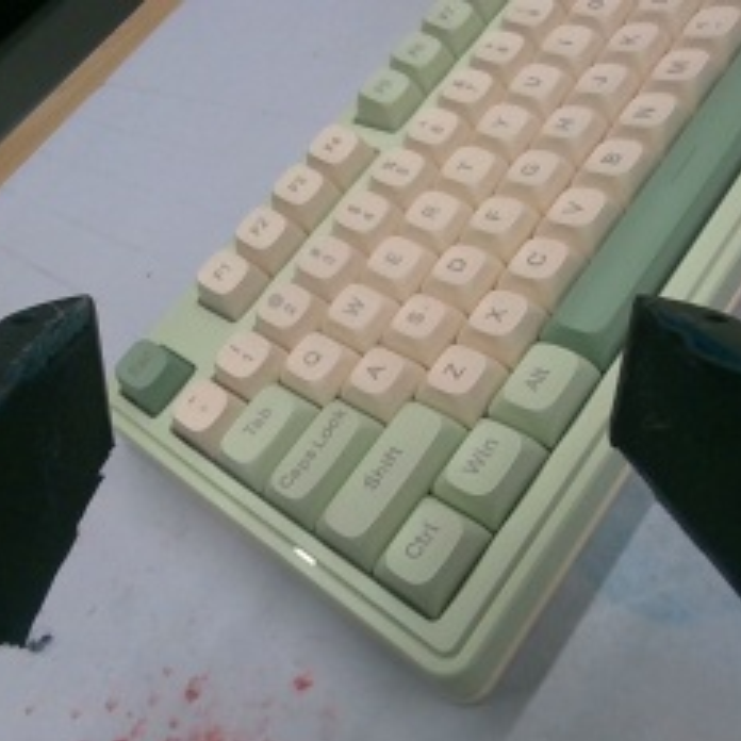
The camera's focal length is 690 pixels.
Suppose the camera faces due south. Is the ctrl key at (426, 563) on the east or west side of the green space bar?
Answer: East.
If the photo is flipped horizontally, on which side of the green space bar would the ctrl key at (426, 563) appear: right or left?
Answer: Right.
If the photo is trimmed a little at a time from the top, which of the green space bar or the ctrl key at (426, 563) gets cut off first?
Answer: The green space bar.
